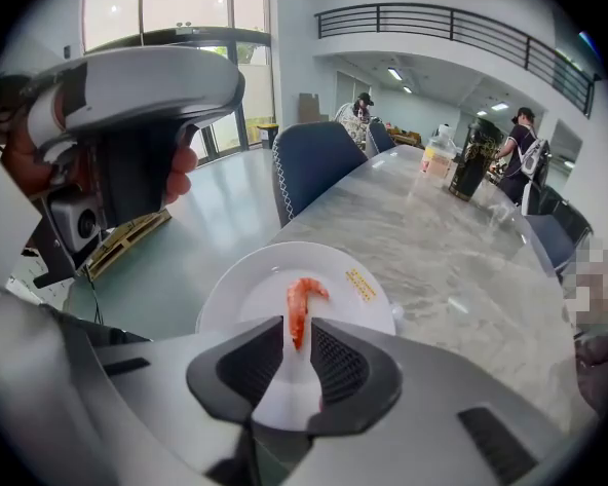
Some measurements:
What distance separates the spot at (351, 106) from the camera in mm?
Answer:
~1905 mm
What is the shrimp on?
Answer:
A white plate
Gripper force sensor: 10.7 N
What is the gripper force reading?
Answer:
The gripper force reading is 10.7 N.
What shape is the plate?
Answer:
The plate is round.
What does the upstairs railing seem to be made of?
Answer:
The railing seems to be made of dark metal.
